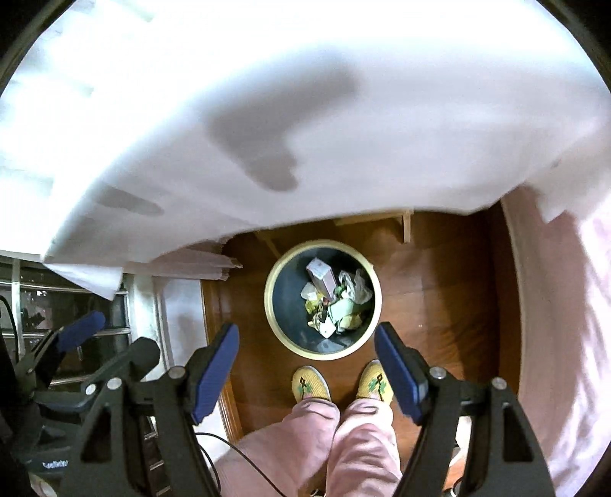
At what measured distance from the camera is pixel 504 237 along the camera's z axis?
0.382 m

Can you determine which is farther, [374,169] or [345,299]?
[345,299]

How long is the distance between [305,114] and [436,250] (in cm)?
65.3

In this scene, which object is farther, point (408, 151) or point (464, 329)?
point (464, 329)

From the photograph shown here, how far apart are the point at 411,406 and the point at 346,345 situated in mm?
418

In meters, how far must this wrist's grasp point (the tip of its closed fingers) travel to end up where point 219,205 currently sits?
0.088

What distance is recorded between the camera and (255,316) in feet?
2.504

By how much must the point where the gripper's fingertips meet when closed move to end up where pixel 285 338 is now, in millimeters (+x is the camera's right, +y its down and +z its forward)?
(-44, 118, 335)

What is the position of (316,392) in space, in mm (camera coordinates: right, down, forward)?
(30, 386, 623)

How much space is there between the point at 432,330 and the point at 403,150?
2.096ft

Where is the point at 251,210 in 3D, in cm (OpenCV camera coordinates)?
(-3.5, -3.3, 14.4)

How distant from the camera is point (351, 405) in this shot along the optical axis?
55.6cm

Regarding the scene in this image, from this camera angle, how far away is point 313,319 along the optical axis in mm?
567

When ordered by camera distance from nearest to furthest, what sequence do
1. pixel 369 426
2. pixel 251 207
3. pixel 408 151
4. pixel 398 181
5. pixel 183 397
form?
pixel 183 397 < pixel 408 151 < pixel 398 181 < pixel 251 207 < pixel 369 426

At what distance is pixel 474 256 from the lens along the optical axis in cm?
55.9

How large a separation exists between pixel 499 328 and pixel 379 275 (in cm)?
43.2

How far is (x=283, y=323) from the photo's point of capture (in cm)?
50.1

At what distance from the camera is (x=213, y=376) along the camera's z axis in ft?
0.252

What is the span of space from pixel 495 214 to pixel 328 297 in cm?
48.1

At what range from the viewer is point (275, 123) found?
68 mm

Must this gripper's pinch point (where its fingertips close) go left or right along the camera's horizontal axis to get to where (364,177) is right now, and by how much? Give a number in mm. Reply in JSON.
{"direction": "right", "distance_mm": 28}

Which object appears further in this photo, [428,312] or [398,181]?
[428,312]

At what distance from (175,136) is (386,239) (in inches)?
25.49

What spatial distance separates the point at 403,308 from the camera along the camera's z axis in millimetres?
616

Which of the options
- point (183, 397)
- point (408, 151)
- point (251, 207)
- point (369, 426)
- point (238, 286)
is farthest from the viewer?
point (238, 286)

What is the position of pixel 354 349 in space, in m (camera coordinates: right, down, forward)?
(0.091, 0.162, 0.415)

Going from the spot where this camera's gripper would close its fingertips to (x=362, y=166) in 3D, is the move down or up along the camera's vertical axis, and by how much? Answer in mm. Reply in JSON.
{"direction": "up", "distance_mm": 81}
